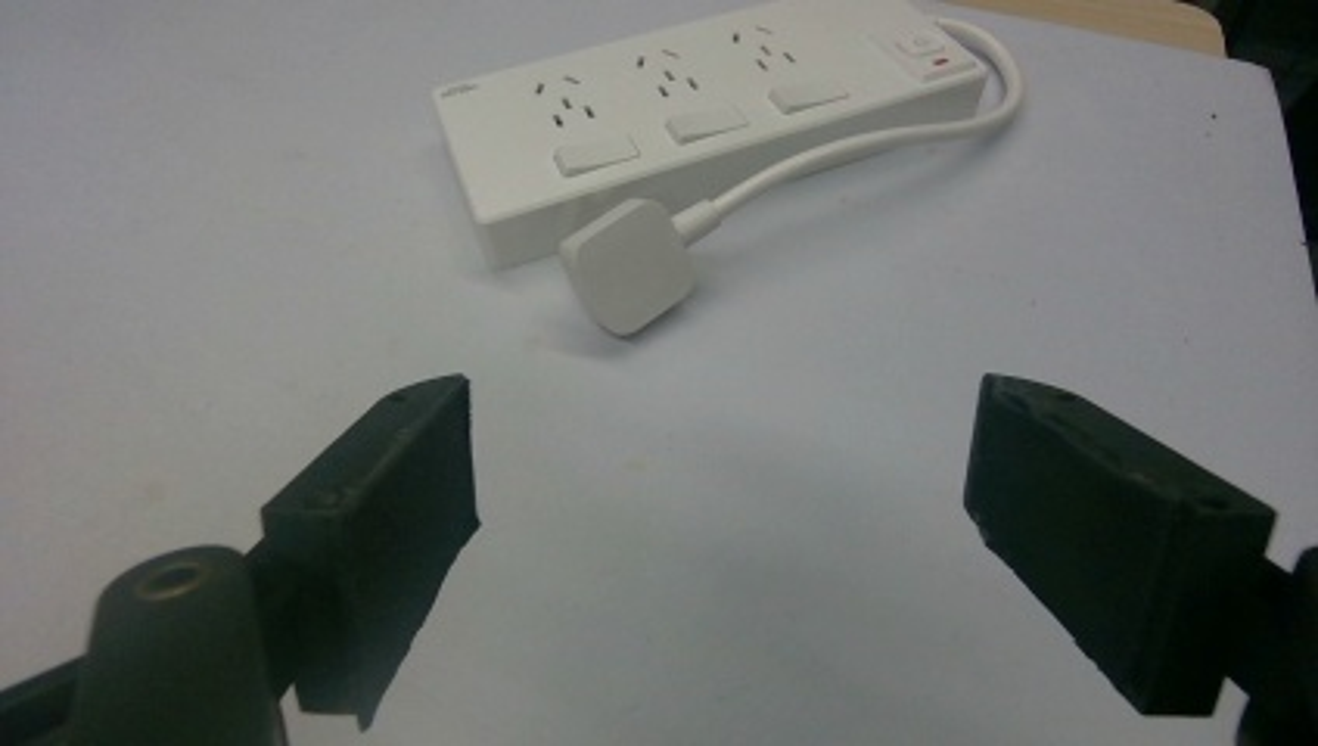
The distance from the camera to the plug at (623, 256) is 213 mm.
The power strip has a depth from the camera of 260 mm.
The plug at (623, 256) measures 38 mm across.
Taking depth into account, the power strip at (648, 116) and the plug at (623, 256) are 78 mm apart.
